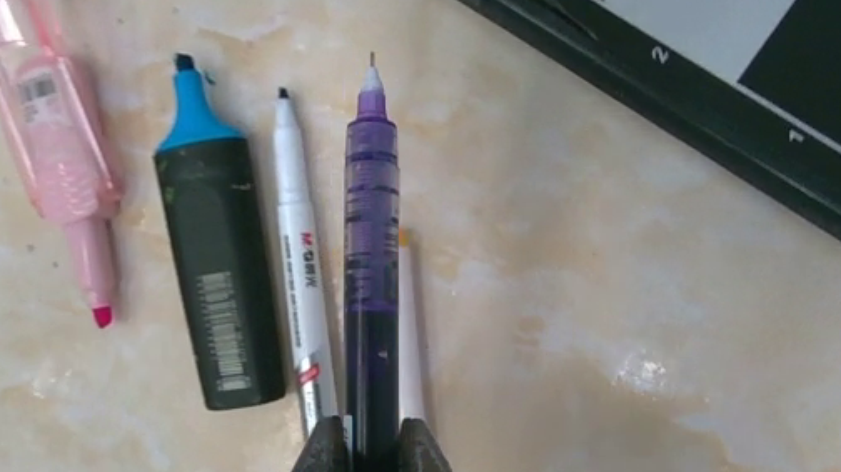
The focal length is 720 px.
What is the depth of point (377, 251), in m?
0.124
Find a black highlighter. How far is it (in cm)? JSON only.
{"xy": [204, 152], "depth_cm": 19.4}
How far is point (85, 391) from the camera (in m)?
0.224
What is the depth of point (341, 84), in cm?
20.2
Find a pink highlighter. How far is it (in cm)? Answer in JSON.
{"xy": [47, 110], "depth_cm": 20.3}
